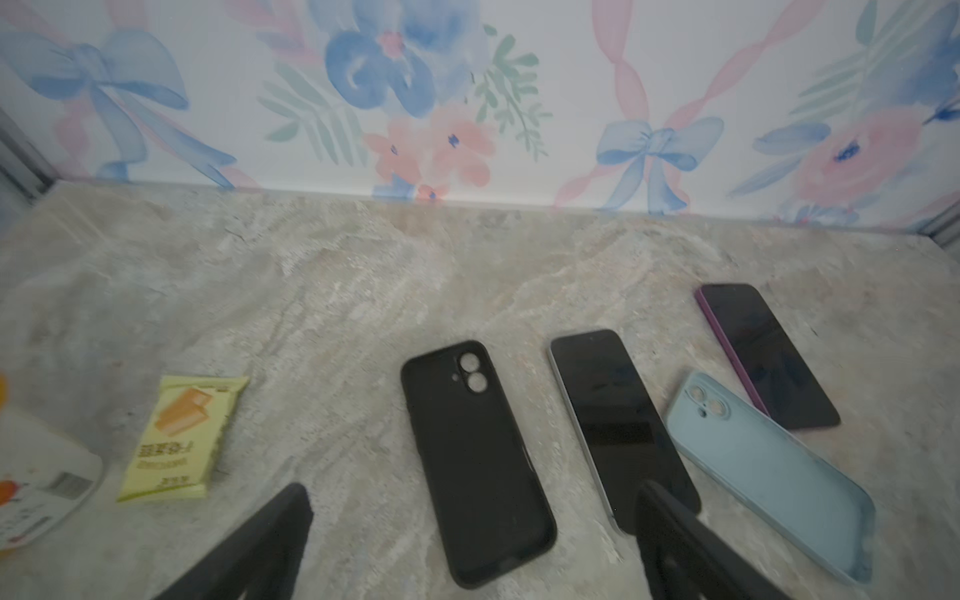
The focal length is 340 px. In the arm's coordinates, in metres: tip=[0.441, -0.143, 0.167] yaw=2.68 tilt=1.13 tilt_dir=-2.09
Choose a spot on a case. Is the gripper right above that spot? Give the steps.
Case: at (821, 511)
Where the gripper would land: (443, 550)
Offset right in the image ≈ 0.288 m
Offset up in the image ≈ 0.022 m
Image right, in the arm's axes = (cos(yaw), sin(yaw)) = (cos(2.68), sin(2.68)) = (-0.895, 0.445)
Image up, in the arm's axes = (-sin(yaw), cos(yaw)) = (-0.445, -0.895)
Move = offset right × image right + offset up × image up = 0.288 × (-0.895, 0.445) + 0.022 × (-0.445, -0.895) = (-0.268, 0.108) m
Target = tip + move = (0.441, -0.143) + (-0.268, 0.108) = (0.173, -0.035) m
Length of the move = √((-0.268)² + 0.108²) = 0.289 m
Lined up (within 0.02 m)? 0.289 ≥ 0.02, so no
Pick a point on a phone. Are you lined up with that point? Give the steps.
Phone: at (621, 432)
Where the gripper would land: (443, 550)
Offset right in the image ≈ 0.137 m
Offset up in the image ≈ 0.072 m
Image right, in the arm's axes = (cos(yaw), sin(yaw)) = (cos(2.68), sin(2.68)) = (-0.895, 0.445)
Image up, in the arm's axes = (-sin(yaw), cos(yaw)) = (-0.445, -0.895)
Move = offset right × image right + offset up × image up = 0.137 × (-0.895, 0.445) + 0.072 × (-0.445, -0.895) = (-0.155, -0.003) m
Target = tip + move = (0.441, -0.143) + (-0.155, -0.003) = (0.286, -0.146) m
Length of the move = √((-0.155)² + (-0.003)²) = 0.155 m
Lined up (within 0.02 m)? 0.155 ≥ 0.02, so no
